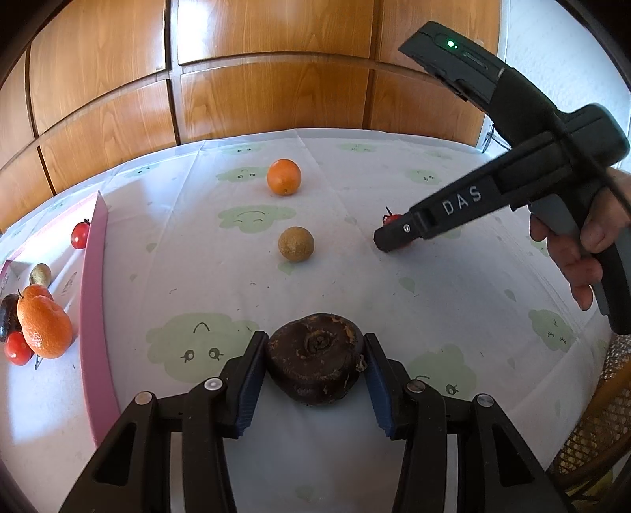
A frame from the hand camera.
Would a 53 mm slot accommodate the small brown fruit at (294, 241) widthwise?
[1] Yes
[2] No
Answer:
1
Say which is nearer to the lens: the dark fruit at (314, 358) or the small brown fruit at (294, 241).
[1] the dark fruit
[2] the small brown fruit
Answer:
1
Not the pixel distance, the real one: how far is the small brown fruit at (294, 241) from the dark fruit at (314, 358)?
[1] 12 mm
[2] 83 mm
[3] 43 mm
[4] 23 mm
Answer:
2
